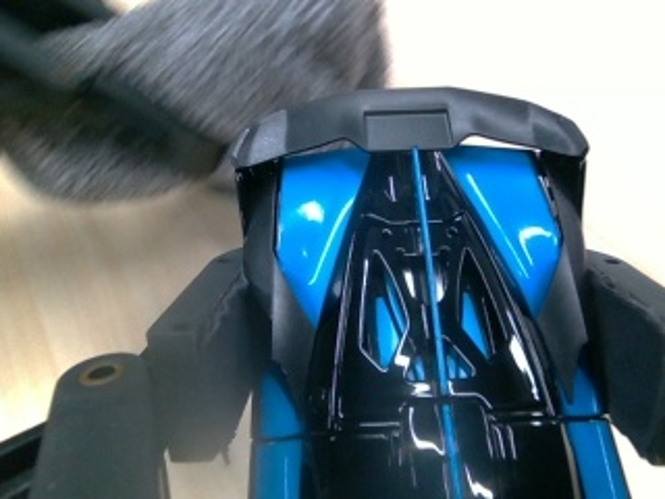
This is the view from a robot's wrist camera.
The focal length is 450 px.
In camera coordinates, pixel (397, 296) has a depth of 7.4 centimeters.
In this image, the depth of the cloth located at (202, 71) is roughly 13.7 centimeters.
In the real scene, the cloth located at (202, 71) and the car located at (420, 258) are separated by 9.8 centimeters, point to point.
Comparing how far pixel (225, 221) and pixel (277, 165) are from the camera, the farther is pixel (225, 221).
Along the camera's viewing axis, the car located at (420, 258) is 7.5 centimeters out.
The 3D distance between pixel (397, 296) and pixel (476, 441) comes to 2.5 centimeters.
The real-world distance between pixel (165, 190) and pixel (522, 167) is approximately 12.2 centimeters.
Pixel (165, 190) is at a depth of 15.9 centimeters.
